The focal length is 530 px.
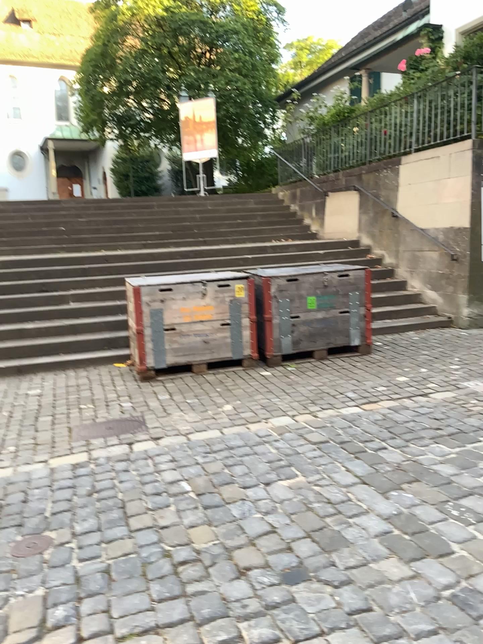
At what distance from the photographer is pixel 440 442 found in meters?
3.31

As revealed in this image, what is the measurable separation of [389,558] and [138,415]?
2.39 metres

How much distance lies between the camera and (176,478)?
3012 mm

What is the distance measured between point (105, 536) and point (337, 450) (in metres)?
1.47

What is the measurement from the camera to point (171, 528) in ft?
8.18

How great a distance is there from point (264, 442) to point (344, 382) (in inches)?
59.6

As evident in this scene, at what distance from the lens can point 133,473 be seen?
311 centimetres

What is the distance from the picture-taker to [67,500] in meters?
2.83

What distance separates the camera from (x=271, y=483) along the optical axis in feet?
9.55

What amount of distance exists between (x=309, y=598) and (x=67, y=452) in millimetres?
2042

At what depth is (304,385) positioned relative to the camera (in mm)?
4742

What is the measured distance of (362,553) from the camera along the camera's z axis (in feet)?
7.27

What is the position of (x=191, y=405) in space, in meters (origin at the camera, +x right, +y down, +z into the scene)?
(-0.39, 0.72, 4.28)

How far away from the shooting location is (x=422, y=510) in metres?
2.51

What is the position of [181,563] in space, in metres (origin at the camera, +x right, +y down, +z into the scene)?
(-0.24, 1.02, 2.20)

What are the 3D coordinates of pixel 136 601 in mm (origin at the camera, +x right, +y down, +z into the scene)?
(-392, 1075, 2008)

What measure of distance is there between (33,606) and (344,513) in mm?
1394
